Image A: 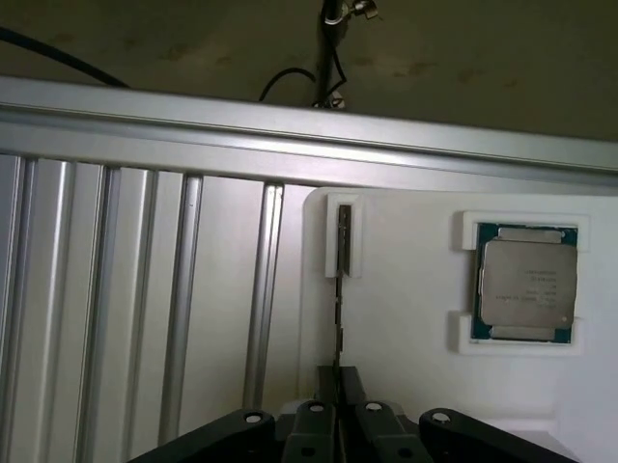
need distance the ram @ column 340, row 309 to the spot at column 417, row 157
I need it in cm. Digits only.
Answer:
8
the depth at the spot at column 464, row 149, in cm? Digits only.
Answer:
19
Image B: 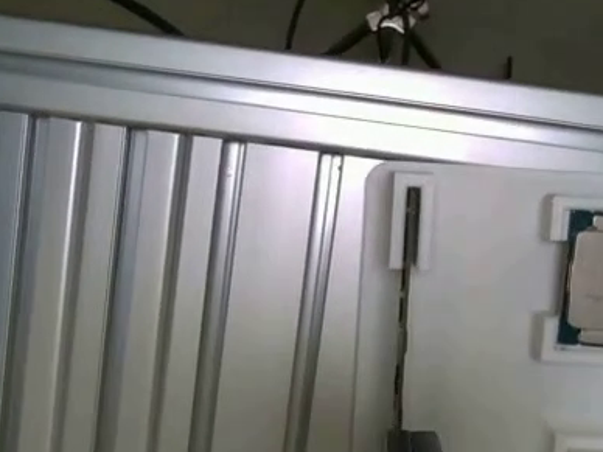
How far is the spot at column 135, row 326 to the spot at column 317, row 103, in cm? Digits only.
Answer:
12
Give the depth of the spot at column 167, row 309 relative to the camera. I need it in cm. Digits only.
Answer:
26
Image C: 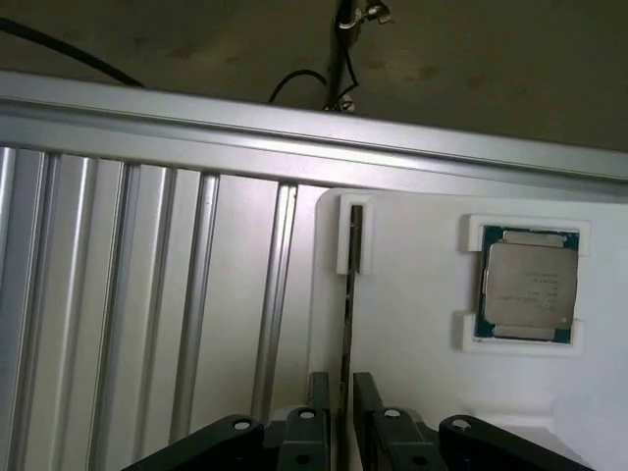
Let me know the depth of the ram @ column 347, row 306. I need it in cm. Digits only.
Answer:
17
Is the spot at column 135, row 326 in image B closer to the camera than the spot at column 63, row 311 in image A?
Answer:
No.
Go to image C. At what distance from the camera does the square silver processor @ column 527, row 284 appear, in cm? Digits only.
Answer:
17
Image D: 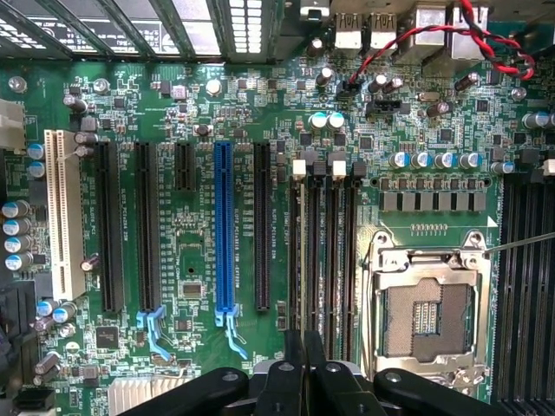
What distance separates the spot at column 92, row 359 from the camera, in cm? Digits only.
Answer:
19
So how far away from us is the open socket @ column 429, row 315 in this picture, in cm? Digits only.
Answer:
20
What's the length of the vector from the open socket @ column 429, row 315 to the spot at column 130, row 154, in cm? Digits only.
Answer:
19
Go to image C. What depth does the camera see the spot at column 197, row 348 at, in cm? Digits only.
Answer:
19
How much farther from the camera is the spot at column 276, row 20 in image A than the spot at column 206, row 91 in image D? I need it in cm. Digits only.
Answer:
86
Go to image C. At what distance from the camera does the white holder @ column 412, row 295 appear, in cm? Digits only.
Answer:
19
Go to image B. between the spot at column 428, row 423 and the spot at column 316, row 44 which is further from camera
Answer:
spot at column 316, row 44
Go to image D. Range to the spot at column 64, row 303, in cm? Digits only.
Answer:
19
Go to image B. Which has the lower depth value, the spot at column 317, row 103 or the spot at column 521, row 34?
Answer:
spot at column 317, row 103
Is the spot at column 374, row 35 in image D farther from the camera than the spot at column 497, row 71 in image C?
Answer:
No.
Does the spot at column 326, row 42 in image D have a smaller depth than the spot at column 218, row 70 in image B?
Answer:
Yes.
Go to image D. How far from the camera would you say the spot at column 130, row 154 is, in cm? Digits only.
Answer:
18
